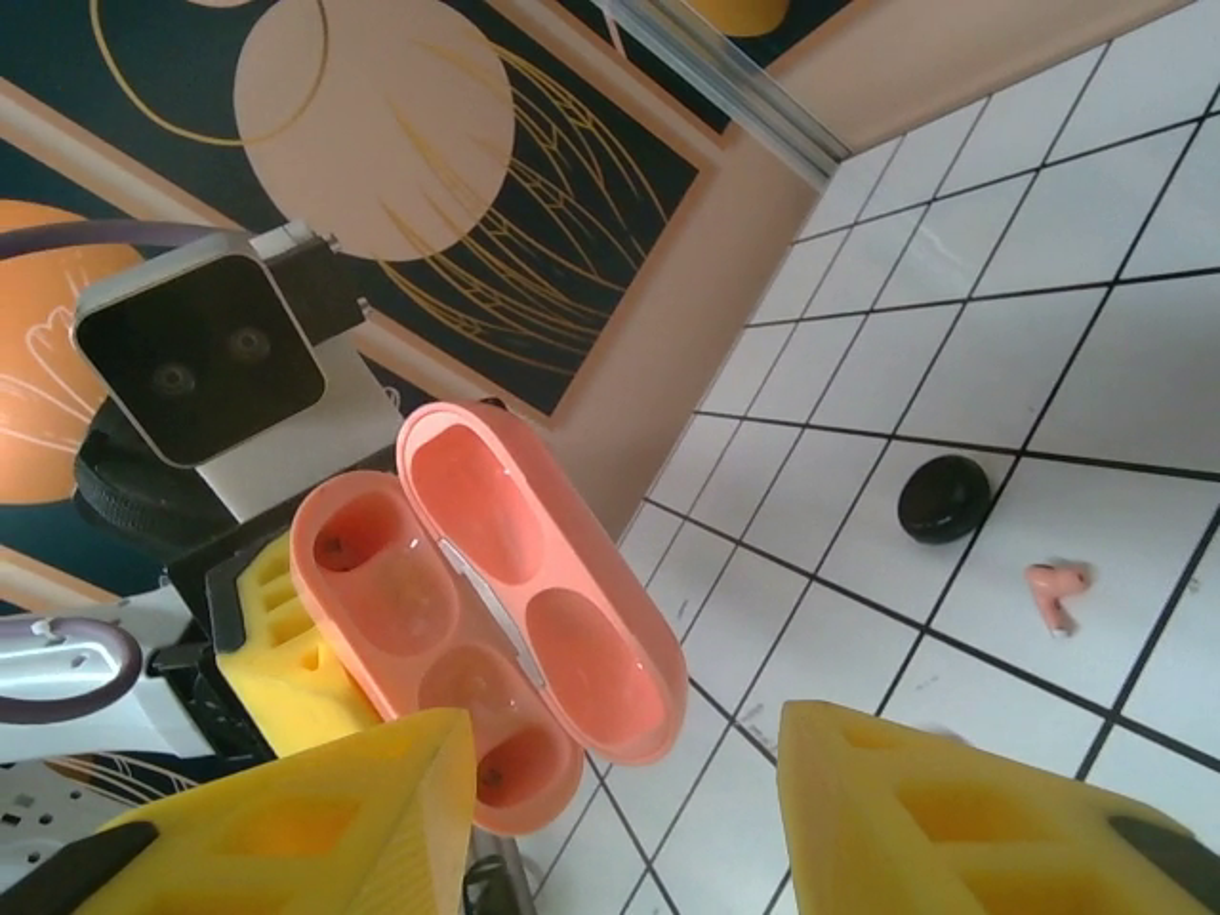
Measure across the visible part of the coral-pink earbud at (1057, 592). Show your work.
Actual size ≈ 2.8 cm
Edge pixels: (1057, 567), (1057, 635)
Apparent size = 635 - 567 = 68 px
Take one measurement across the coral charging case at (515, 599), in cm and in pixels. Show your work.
Actual size ≈ 4.4 cm
Edge pixels: (372, 701), (606, 536)
Apparent size = √((606 - 372)² + (701 - 536)²) = 286 px
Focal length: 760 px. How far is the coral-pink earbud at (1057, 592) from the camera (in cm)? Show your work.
Depth = focal length · actual size / apparent size = 760 · 2.8 / 68 = 31.3 cm
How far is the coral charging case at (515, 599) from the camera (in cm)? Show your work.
Depth = focal length · actual size / apparent size = 760 · 4.4 / 286 = 11.7 cm
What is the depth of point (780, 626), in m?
0.465
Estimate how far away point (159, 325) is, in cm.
16.1
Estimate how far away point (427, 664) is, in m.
0.113
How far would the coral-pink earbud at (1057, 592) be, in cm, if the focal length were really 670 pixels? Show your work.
Depth = focal length · actual size / apparent size = 670 · 2.8 / 68 = 27.6 cm
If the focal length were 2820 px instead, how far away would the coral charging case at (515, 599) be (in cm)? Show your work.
Depth = focal length · actual size / apparent size = 2820 · 4.4 / 286 = 43.4 cm
